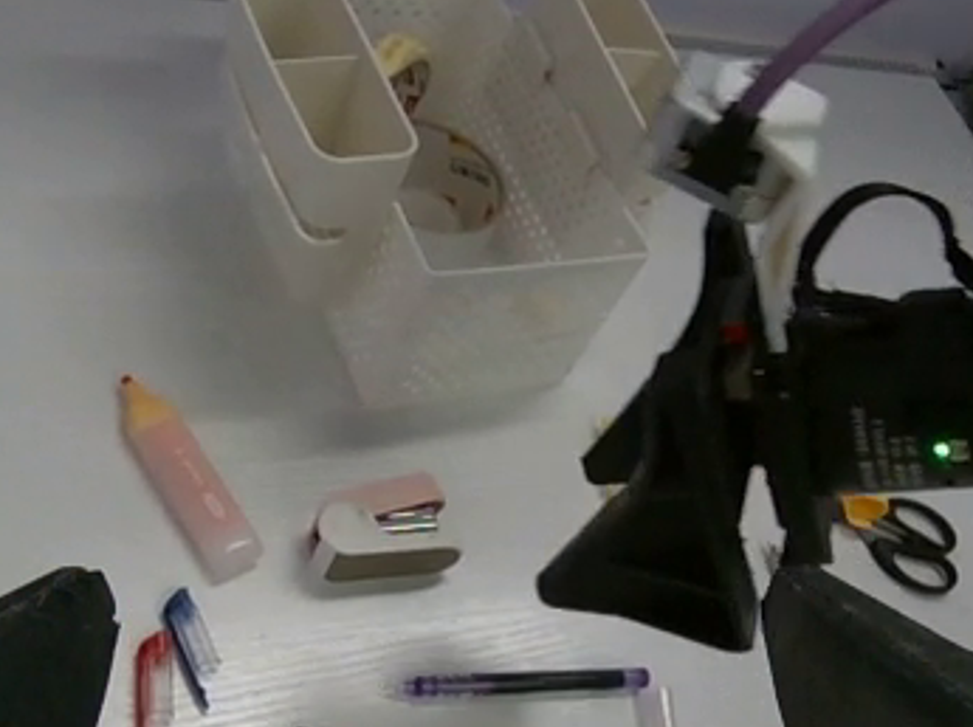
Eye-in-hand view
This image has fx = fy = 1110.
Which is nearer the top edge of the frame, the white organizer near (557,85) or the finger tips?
The white organizer near (557,85)

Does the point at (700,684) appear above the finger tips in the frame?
No

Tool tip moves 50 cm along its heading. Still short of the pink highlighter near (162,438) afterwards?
No

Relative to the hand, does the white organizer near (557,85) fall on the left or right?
Right

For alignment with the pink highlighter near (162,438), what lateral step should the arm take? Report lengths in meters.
0.127 m left

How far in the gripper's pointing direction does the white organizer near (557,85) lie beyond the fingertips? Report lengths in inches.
16.1 in

